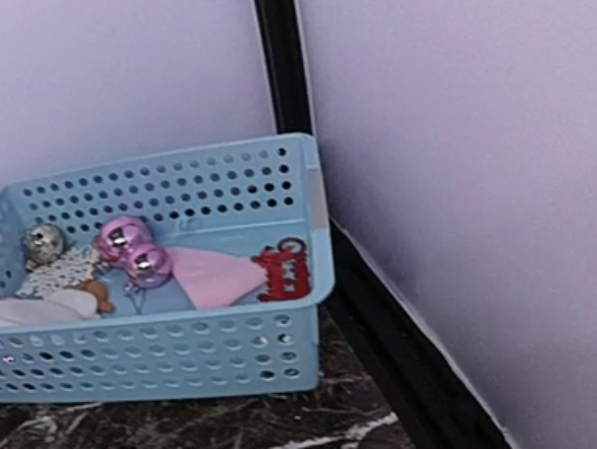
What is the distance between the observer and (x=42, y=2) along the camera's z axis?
405 millimetres

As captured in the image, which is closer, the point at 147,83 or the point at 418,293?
the point at 418,293

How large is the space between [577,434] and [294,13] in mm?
408

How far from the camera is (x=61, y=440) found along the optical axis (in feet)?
1.000

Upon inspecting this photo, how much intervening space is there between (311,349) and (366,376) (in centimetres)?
5.5

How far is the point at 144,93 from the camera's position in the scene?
48.3 centimetres

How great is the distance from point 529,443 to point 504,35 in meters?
0.244

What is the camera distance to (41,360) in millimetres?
297

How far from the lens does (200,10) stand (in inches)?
18.35

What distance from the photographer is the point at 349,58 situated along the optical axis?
16.25 inches

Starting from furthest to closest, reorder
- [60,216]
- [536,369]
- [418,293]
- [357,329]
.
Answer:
[60,216], [418,293], [357,329], [536,369]

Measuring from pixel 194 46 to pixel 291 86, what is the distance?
10.1 centimetres

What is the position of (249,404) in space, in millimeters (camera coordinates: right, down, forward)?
(-29, 112, 321)

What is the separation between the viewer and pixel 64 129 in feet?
1.531

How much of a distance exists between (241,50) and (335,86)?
0.109 metres

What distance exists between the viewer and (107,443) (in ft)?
0.991

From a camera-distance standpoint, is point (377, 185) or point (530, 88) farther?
point (377, 185)

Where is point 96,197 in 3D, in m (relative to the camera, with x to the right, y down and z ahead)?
(-0.182, -0.026, 0.460)

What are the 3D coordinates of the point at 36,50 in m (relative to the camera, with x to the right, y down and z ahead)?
(-0.228, -0.161, 0.423)

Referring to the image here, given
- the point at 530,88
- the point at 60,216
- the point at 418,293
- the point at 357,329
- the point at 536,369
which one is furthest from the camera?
the point at 60,216

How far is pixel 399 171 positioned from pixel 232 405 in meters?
0.206

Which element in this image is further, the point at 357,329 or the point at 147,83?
the point at 147,83

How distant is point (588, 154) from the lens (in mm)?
211
